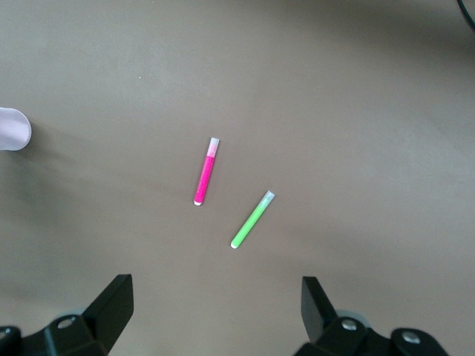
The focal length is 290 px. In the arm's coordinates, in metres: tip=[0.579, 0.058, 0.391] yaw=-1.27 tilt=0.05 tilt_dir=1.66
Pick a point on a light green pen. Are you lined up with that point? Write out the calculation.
Light green pen: at (269, 196)
Spot straight below the gripper: (242, 188)
Error right in the picture ~ 0.052 m
Error up in the picture ~ -0.014 m
Picture right, in the arm's axes = (cos(yaw), sin(yaw)) = (cos(-1.27), sin(-1.27)) = (0.296, -0.955)
Picture up, in the arm's axes = (-sin(yaw), cos(yaw)) = (0.955, 0.296)
Move = error right * picture right + error up * picture up = 0.052 * (0.296, -0.955) + (-0.014) * (0.955, 0.296) = (0.002, -0.054) m
New position = tip + move = (0.579, 0.058) + (0.002, -0.054) = (0.581, 0.004) m
Distance to move = sqrt(0.002**2 + (-0.054)**2) = 0.054 m
Lined up (within 0.02 m)? 0.054 >= 0.02, so no
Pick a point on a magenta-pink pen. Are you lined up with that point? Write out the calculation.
Magenta-pink pen: at (208, 163)
Spot straight below the gripper: (242, 188)
Error right in the picture ~ -0.063 m
Error up in the picture ~ 0.050 m
Picture right, in the arm's axes = (cos(yaw), sin(yaw)) = (cos(-1.27), sin(-1.27)) = (0.296, -0.955)
Picture up, in the arm's axes = (-sin(yaw), cos(yaw)) = (0.955, 0.296)
Move = error right * picture right + error up * picture up = -0.063 * (0.296, -0.955) + 0.050 * (0.955, 0.296) = (0.029, 0.075) m
New position = tip + move = (0.579, 0.058) + (0.029, 0.075) = (0.608, 0.133) m
Distance to move = sqrt(0.029**2 + 0.075**2) = 0.080 m
Lined up (within 0.02 m)? 0.080 >= 0.02, so no
